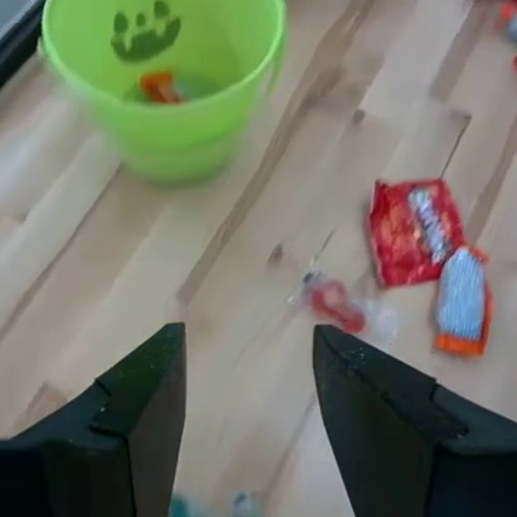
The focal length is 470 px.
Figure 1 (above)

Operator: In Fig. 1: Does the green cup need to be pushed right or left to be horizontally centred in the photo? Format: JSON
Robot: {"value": "right"}
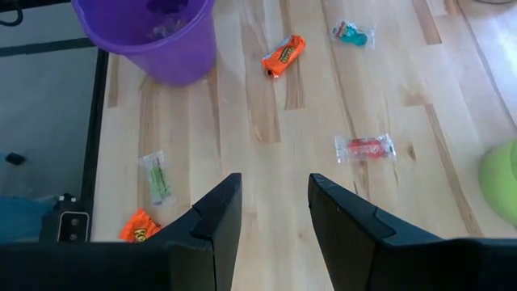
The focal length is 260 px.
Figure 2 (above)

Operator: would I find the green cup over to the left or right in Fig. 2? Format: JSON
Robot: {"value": "right"}
